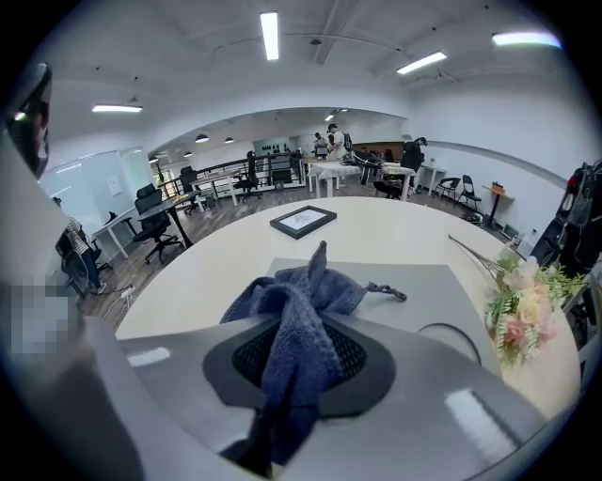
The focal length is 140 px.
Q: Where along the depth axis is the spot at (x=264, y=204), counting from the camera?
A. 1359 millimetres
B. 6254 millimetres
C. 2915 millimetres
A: C
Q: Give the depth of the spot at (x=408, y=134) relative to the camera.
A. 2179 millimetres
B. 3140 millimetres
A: B
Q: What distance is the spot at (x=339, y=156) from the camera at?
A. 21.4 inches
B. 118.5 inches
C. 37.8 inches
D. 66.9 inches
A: B
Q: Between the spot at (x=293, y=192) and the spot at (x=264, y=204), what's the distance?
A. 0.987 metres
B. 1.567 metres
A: A
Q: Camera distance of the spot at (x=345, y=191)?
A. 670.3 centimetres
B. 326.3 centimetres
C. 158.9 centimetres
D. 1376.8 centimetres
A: B
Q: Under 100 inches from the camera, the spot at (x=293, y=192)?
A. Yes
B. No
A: B
